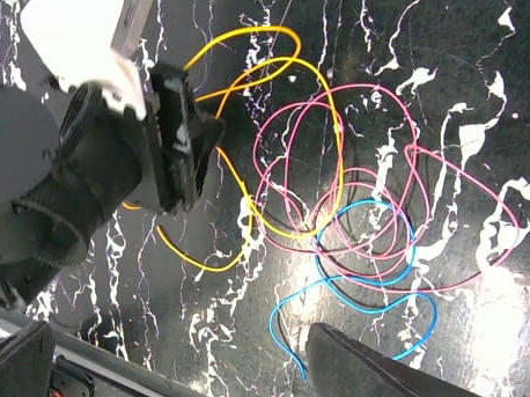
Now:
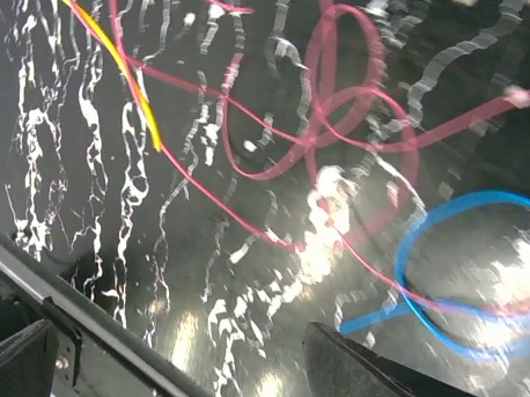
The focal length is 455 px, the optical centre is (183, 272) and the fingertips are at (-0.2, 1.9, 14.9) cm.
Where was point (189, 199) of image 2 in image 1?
[156, 243]
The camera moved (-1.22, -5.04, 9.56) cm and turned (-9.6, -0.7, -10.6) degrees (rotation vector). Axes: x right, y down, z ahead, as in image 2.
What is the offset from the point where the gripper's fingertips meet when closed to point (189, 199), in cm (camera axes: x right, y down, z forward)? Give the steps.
Same point in image 1: (156, 243)
Lens distortion: small
With the camera's turn undone = (156, 243) rotated by (9.6, 0.7, 10.6) degrees = (174, 161)
Disparity in y = 161 − 199 = -38 px
Pixels from centre = 161 − 272 = -111 px
Depth = (focal length × move down − pixels from centre × move ahead) / disparity = (455 × (-5.04) − (-111) × 9.56) / (-38) = (-2293.2 − (-1061.16)) / (-38) = -1232.04 / (-38) = 32.4 cm
Right of the camera = (x − centre x) × depth / focal length = (189 − 183) × 32.4 / 455 = 0.4 cm
Down from the camera = (y − centre y) × depth / focal length = (199 − 272) × 32.4 / 455 = -5.2 cm
Offset = (right, down, depth) − fingertips = (0.4, -5.2, 32.4) − (-0.2, 1.9, 14.9) = (0.6, -7.1, 17.5) cm
Between the fingers? no
